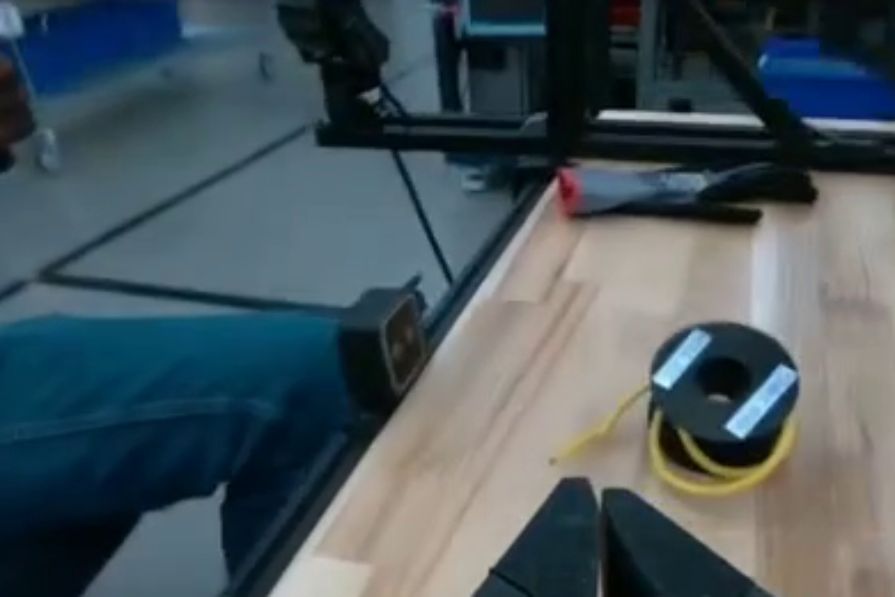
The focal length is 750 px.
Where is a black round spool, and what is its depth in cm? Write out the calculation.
Location: (721, 380)
Opposite edges: (650, 397), (797, 397)
Apparent size = 797 − 650 = 147 px
Actual size ≈ 6.6 cm
Distance from the camera = focal length × actual size / apparent size = 750 × 6.6 / 147 = 33.7 cm
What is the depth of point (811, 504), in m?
0.337
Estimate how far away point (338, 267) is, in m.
2.308
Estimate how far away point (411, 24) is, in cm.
399.4
